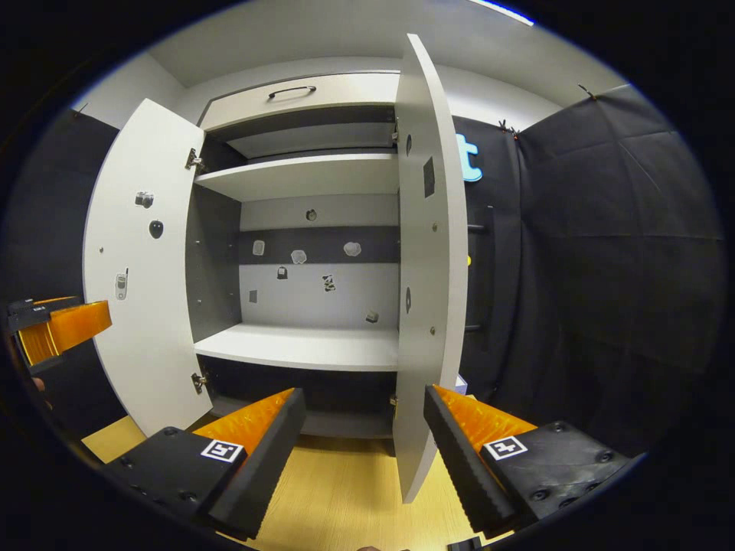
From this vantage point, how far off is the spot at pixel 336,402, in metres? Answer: It's roughly 0.554 m from the lens.
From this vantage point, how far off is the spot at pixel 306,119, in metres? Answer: It's roughly 0.446 m from the lens.
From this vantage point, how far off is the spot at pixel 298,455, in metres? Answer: It's roughly 0.427 m from the lens.
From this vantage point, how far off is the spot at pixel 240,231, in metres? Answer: It's roughly 0.679 m from the lens.
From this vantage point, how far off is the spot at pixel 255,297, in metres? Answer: It's roughly 0.693 m from the lens.
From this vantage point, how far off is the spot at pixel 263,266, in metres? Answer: It's roughly 0.685 m from the lens.
